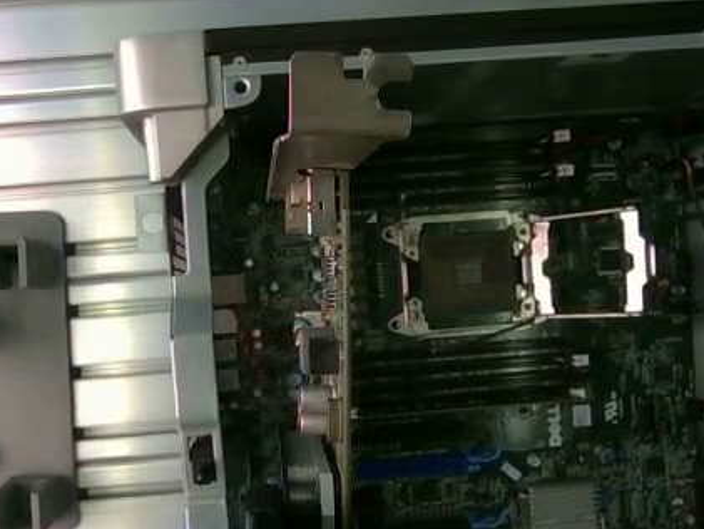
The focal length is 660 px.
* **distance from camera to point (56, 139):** 41 centimeters
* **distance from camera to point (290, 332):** 40 centimeters
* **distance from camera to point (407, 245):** 42 centimeters
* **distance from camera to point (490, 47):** 27 centimeters
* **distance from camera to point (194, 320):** 26 centimeters
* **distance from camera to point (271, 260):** 41 centimeters
